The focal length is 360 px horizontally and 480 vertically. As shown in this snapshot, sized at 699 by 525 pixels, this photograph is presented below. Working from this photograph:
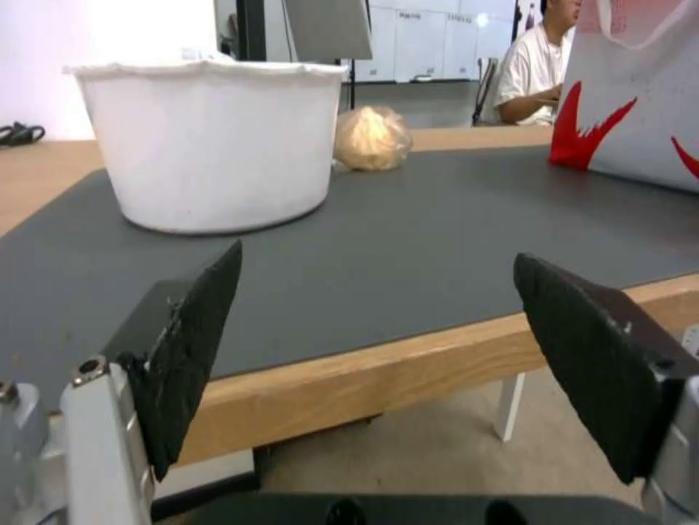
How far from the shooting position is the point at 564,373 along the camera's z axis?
102 millimetres

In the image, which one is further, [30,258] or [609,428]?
[30,258]

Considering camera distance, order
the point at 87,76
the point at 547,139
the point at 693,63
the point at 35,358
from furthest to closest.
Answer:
the point at 547,139, the point at 693,63, the point at 87,76, the point at 35,358

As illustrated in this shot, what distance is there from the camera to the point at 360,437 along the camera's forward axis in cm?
115.8

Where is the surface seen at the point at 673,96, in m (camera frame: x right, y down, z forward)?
(0.338, -0.129, 0.361)

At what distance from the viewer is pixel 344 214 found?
327 mm

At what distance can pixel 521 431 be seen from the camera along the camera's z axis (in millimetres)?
1191

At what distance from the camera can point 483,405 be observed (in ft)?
4.188

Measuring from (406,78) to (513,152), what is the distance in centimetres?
249.1

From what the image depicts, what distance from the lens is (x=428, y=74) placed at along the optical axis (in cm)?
292.7

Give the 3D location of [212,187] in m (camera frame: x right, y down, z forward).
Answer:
(-0.101, -0.042, 0.261)

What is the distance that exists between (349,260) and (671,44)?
37.5 centimetres

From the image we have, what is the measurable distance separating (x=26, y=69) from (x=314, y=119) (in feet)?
2.119

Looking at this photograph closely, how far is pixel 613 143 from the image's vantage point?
1.416ft

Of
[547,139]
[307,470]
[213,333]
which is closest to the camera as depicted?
[213,333]

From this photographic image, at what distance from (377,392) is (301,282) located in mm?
81

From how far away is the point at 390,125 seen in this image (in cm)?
46.3

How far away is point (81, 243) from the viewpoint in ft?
0.866

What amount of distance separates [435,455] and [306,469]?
407 mm

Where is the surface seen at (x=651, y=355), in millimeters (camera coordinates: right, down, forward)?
(67, 15, 77)

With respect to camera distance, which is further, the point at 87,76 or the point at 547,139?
the point at 547,139

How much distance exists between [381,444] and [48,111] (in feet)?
3.437

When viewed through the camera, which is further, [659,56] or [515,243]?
[659,56]
